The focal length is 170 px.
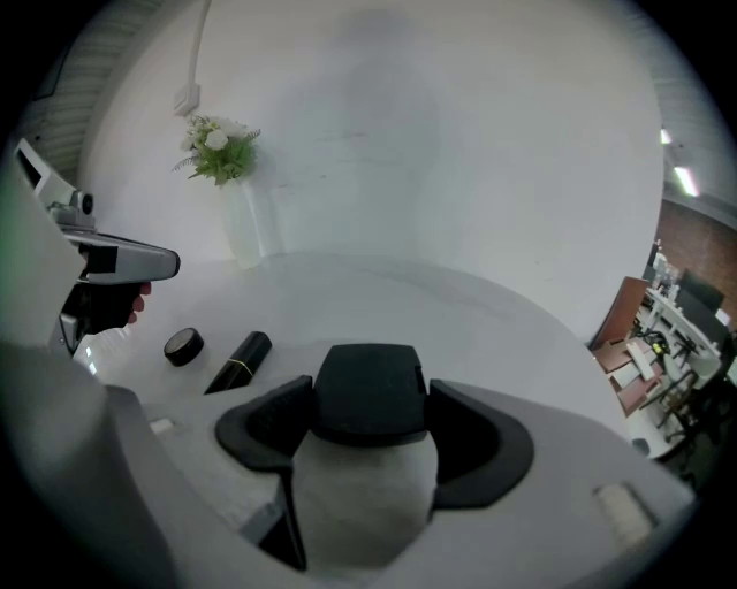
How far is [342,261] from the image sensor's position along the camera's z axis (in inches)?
14.24

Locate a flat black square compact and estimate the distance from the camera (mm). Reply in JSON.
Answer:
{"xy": [370, 387], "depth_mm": 104}

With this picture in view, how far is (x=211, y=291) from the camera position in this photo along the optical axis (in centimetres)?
28.6

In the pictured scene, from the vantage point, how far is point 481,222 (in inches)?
13.90

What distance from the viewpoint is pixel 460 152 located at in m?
0.286

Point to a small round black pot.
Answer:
(182, 344)

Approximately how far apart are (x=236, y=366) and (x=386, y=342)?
0.437ft

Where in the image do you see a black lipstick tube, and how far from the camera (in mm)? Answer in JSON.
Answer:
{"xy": [238, 359], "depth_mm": 119}

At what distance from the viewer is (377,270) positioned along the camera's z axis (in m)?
0.308

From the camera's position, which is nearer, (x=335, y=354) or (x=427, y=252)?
(x=335, y=354)

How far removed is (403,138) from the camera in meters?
0.288

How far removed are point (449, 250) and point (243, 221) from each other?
0.484 metres

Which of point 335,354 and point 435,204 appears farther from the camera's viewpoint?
point 435,204

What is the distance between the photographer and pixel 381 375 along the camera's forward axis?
4.28 inches

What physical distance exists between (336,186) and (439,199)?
23.2cm

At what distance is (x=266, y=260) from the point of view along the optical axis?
41.6cm

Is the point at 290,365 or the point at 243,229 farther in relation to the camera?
the point at 243,229

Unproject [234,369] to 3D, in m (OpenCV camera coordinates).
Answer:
(-0.110, 0.062, 0.113)

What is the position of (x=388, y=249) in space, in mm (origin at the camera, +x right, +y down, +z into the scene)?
(44, -108, 413)

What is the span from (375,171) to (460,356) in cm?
37.8
